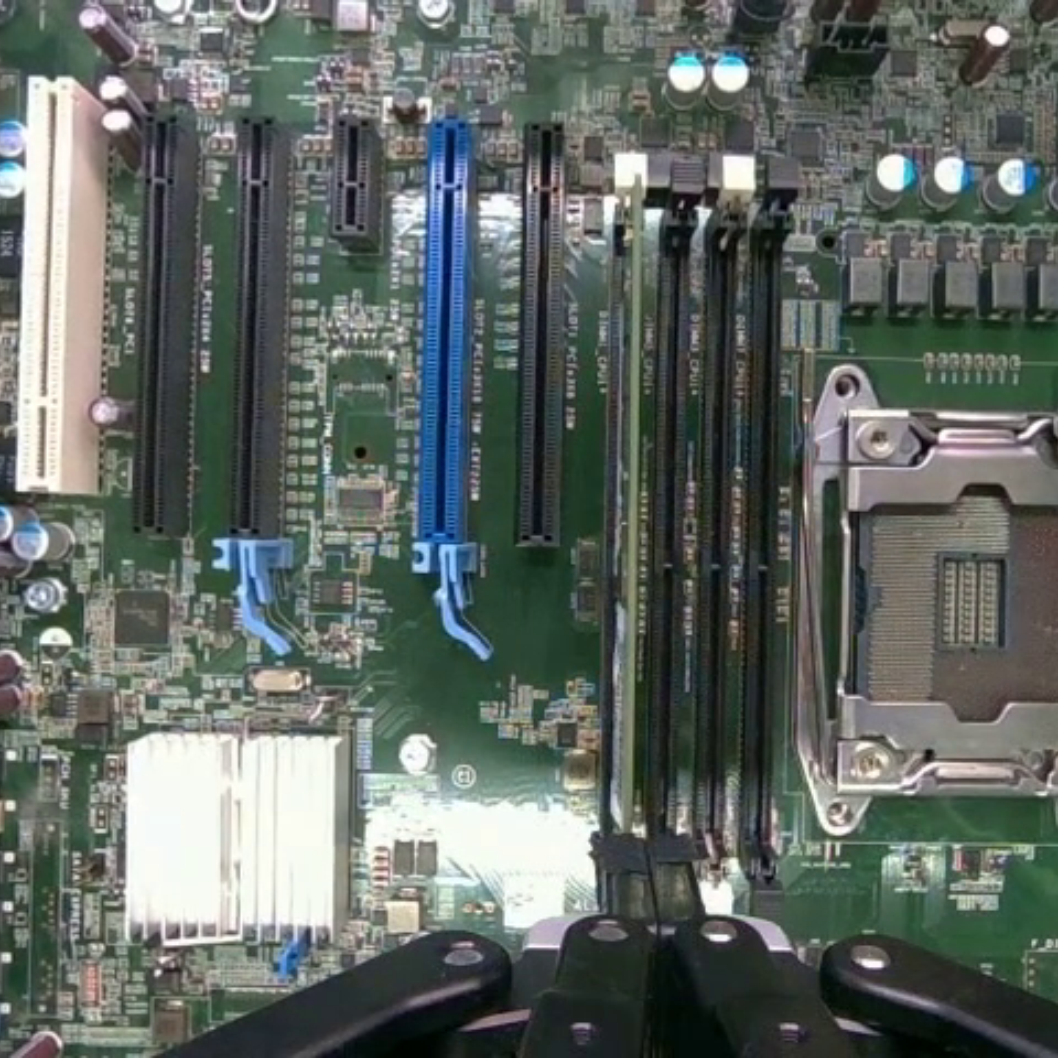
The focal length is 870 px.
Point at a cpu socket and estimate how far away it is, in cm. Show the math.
Location: (986, 600)
Edge pixels: (982, 793), (985, 412)
Size in the image = √((985 - 982)² + (793 - 412)²) = 381 px
Real size ≈ 8.3 cm
Distance = focal length · real size / size in the image = 870 · 8.3 / 381 = 19.0 cm
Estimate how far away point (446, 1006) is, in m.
0.084
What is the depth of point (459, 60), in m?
0.193
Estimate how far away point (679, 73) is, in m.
0.185
